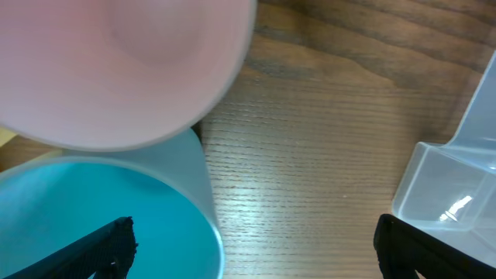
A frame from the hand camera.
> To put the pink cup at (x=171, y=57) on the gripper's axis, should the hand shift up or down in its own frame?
up
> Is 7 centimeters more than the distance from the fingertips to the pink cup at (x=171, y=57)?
no
